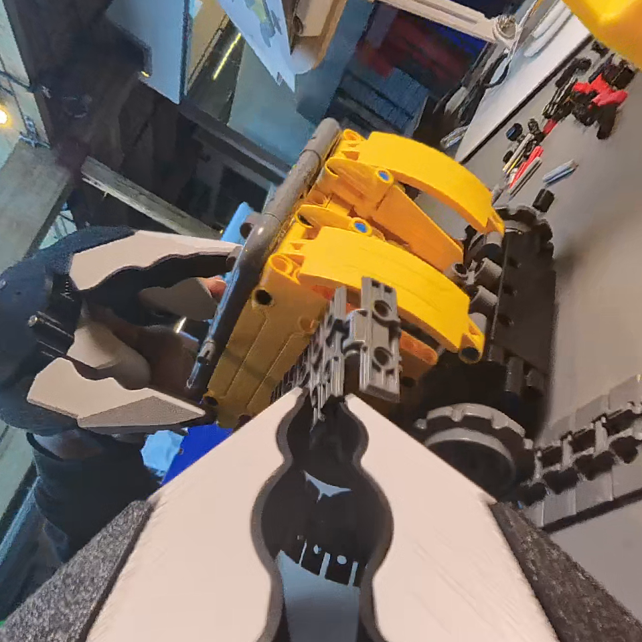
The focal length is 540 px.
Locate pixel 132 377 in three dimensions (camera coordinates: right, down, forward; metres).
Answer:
(-0.104, 0.035, 0.301)

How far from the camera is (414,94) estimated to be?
5.449 m

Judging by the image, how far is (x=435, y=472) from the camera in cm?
9.8

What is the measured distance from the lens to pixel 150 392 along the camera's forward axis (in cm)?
22.1

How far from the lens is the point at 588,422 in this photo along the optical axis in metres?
0.157

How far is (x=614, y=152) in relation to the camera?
252 mm

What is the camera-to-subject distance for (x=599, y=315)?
19.1 cm

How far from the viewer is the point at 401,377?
0.560 feet

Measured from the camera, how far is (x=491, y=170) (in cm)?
40.8

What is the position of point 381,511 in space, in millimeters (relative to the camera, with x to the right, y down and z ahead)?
(11, 35, 91)

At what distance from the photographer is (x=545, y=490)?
0.513 ft

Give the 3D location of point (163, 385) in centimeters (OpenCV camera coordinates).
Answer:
(-9.2, 4.2, 31.8)
